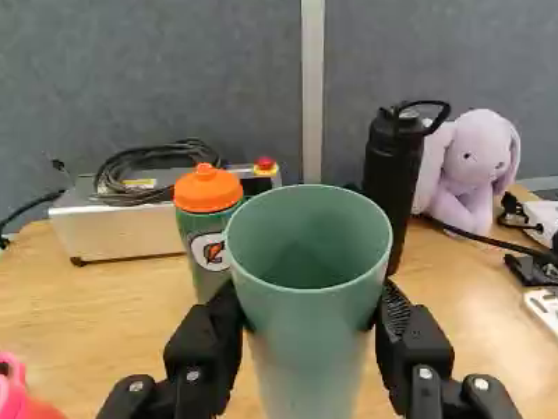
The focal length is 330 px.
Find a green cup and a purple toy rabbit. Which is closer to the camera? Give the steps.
Green cup: at (308, 365), depth ~ 15.8 cm
Purple toy rabbit: at (473, 162), depth ~ 53.4 cm
Comparison: 15.8 < 53.4
Answer: green cup
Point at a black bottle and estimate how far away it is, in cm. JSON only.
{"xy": [392, 182], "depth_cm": 42.2}
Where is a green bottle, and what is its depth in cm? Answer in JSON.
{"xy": [211, 239], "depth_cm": 33.9}
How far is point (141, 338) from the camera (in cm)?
42.0
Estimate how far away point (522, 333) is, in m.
0.435
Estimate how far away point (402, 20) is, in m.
0.620
